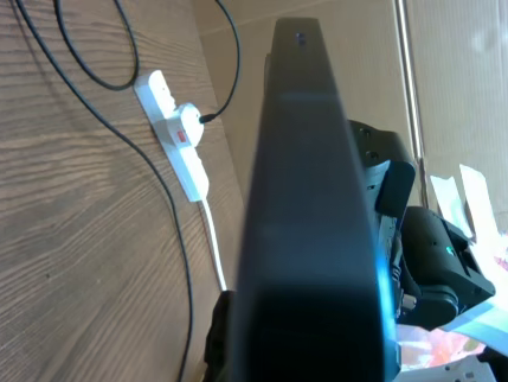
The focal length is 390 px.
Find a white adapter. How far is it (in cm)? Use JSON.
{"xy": [178, 126], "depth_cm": 53.1}
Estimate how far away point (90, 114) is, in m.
0.402
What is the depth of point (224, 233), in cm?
75.7
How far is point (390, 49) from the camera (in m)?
0.825
